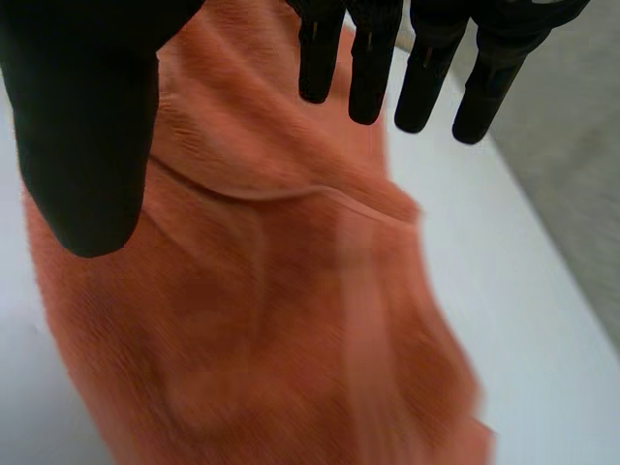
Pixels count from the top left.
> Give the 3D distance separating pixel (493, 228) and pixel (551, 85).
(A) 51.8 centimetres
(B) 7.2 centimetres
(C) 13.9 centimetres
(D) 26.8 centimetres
(D)
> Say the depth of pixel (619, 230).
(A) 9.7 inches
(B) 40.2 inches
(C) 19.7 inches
(C)
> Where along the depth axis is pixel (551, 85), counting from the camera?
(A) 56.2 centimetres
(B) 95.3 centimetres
(A)
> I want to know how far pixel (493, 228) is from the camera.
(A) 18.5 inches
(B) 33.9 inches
(A)
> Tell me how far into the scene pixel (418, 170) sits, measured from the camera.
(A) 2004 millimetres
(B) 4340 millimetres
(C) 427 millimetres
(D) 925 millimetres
(C)
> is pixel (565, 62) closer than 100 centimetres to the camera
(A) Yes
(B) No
(A)
